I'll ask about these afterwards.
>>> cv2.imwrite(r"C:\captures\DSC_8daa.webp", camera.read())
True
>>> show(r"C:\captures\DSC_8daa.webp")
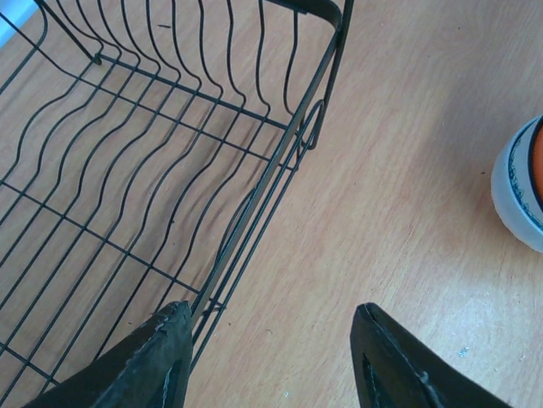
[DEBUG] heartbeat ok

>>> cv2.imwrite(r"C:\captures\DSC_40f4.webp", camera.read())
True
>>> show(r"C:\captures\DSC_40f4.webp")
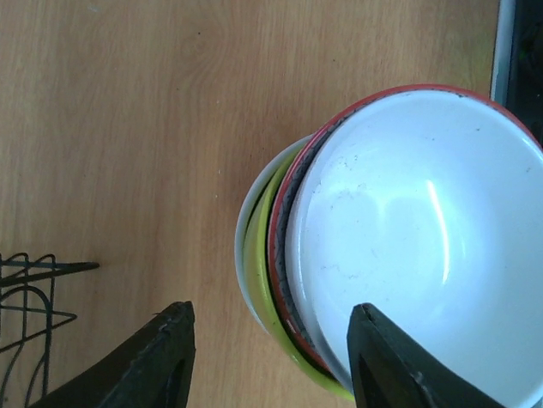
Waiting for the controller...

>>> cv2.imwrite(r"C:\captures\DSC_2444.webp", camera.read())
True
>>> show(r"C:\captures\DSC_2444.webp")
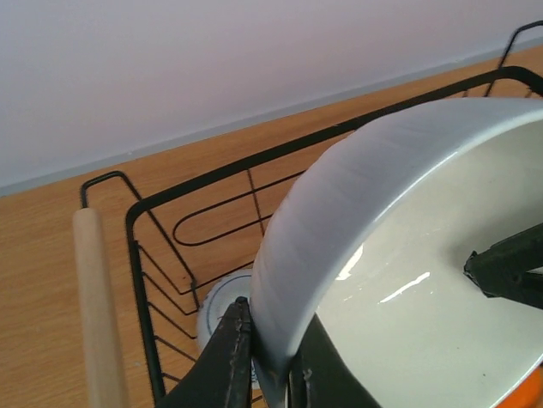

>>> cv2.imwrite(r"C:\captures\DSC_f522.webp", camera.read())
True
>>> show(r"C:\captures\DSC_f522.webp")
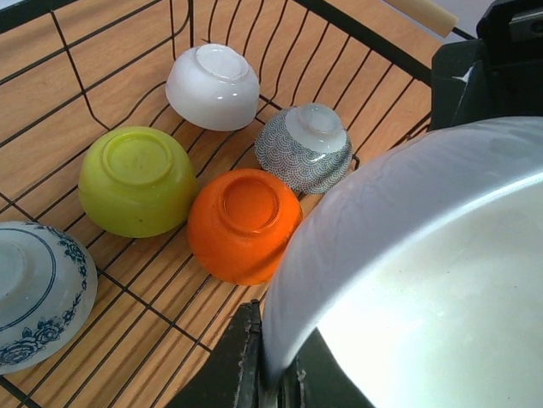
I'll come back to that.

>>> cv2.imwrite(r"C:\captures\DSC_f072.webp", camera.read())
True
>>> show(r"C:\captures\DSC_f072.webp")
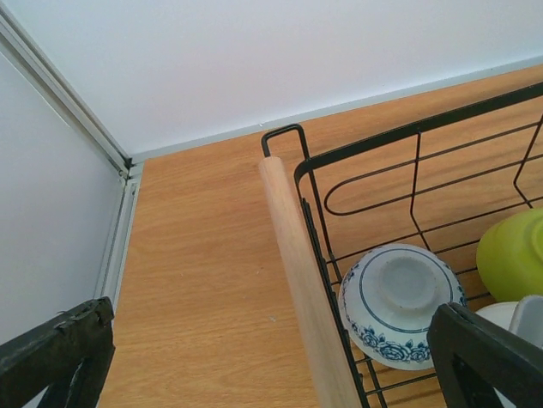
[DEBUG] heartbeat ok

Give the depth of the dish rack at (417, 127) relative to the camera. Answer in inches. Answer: Approximately 11.4 inches
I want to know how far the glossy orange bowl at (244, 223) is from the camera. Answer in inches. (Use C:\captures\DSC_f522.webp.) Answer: Approximately 11.2 inches
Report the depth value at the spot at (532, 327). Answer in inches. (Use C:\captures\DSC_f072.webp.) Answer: Approximately 5.4 inches
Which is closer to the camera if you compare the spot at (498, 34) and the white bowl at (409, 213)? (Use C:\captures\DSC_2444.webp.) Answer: The white bowl at (409, 213)
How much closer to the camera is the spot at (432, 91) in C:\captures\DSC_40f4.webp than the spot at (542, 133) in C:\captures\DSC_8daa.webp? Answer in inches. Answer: 4.2 inches
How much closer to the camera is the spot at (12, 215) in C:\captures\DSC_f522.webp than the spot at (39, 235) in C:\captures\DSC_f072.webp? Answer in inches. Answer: 3.9 inches
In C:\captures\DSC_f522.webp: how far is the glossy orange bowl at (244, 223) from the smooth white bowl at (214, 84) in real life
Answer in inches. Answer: Approximately 6.4 inches
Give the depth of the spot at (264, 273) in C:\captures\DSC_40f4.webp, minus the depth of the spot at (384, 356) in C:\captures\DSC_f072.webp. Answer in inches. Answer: -6.8 inches
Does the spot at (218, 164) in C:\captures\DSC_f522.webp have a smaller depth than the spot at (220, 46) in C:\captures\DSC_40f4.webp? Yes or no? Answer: No
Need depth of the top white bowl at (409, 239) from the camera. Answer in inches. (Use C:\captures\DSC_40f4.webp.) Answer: Approximately 5.8 inches
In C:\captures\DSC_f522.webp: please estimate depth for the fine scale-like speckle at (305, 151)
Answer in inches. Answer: Approximately 13.4 inches
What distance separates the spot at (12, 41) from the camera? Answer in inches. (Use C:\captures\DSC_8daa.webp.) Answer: Approximately 16.2 inches
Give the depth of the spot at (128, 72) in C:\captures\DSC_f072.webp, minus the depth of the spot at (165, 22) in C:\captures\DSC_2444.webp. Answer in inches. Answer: 2.8 inches
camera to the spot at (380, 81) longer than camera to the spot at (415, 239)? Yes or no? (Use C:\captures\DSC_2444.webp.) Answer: Yes
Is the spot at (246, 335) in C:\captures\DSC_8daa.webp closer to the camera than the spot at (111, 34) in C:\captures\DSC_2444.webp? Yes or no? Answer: Yes
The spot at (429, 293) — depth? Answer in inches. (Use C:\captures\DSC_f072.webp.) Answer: Approximately 11.0 inches
